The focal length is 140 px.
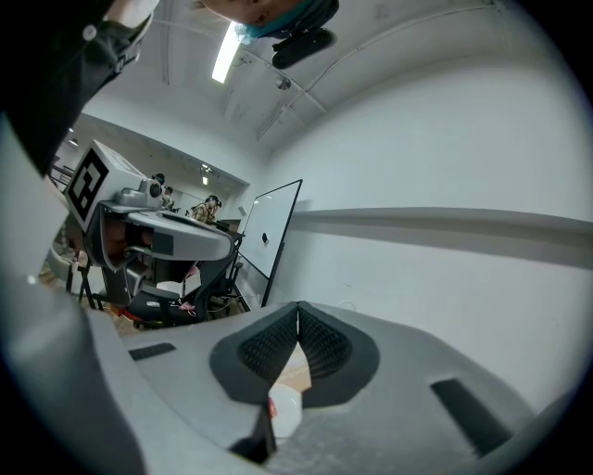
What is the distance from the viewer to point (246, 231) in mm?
2092

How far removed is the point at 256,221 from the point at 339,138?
1.397 m

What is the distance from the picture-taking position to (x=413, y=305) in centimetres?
55.0

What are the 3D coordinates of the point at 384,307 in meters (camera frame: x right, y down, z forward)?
(0.495, 0.418, 0.667)

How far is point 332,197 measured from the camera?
41.76 inches

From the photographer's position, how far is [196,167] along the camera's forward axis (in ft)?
15.762

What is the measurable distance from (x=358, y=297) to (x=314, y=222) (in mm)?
800

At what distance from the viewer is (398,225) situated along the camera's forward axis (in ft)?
2.409

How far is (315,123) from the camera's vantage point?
1764 millimetres

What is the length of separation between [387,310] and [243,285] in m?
2.390

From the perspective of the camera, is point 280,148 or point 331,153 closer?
point 331,153

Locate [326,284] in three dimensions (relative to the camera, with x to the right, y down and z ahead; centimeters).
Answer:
(22.4, 39.5, 105.0)

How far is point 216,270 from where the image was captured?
95.5 centimetres

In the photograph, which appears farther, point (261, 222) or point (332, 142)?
point (261, 222)

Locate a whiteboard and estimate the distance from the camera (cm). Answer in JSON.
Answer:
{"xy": [264, 233], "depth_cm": 136.1}

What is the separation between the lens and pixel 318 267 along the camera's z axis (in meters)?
1.173

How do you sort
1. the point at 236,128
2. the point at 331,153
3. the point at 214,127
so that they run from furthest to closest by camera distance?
1. the point at 236,128
2. the point at 214,127
3. the point at 331,153

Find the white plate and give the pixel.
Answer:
(284, 410)

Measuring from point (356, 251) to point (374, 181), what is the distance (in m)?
0.487
